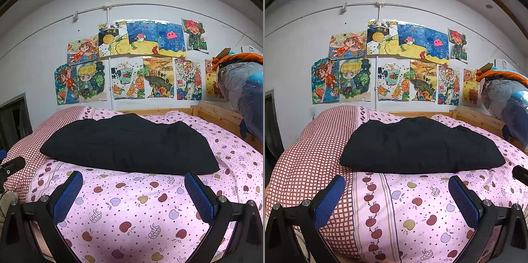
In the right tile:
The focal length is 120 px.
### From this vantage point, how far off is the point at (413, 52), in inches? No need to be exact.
35 in

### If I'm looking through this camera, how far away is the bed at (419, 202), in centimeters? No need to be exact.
19 cm

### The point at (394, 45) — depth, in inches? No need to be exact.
33 in

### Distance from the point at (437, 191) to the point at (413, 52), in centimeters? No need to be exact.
102 cm

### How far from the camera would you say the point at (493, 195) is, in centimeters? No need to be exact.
19 cm

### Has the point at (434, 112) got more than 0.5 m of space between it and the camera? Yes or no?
yes

